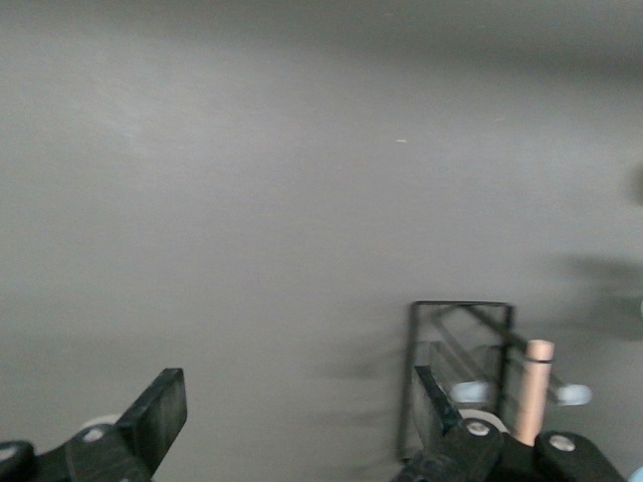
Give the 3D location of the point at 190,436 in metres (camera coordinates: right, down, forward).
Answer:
(-0.178, 0.253, 0.512)

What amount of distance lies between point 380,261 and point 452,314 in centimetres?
12.1

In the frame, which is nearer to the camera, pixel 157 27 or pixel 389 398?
pixel 157 27

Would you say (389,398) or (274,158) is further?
(389,398)

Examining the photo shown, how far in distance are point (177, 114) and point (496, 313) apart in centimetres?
47.9

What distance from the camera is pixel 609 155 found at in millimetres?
500

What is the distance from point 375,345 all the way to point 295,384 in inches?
4.57

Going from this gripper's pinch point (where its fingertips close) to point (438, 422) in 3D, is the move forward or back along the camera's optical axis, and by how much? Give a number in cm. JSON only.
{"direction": "back", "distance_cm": 4.9}

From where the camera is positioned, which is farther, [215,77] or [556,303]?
[556,303]

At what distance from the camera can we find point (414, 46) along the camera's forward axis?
0.473 m

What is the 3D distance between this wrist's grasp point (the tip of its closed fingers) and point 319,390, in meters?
0.374

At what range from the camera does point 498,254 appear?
0.507m

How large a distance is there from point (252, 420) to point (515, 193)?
455 mm

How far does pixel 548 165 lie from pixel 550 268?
0.445ft

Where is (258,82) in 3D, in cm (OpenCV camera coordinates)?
(-8.0, -19.7, 46.9)

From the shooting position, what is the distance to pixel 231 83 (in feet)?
1.533

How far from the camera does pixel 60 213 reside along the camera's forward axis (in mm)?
473

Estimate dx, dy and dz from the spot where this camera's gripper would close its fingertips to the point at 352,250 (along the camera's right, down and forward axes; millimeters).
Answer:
(45, -56, 332)

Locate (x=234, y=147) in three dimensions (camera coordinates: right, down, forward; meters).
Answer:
(-0.110, -0.120, 0.475)

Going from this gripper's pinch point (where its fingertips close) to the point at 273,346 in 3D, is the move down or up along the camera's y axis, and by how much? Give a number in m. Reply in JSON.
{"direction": "down", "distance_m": 0.070}

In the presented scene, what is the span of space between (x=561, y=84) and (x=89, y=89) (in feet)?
1.901

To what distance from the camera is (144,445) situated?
118 mm

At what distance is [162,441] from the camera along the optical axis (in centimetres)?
12.9

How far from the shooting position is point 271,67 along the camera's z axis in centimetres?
46.8

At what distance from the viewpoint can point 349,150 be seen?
19.00 inches
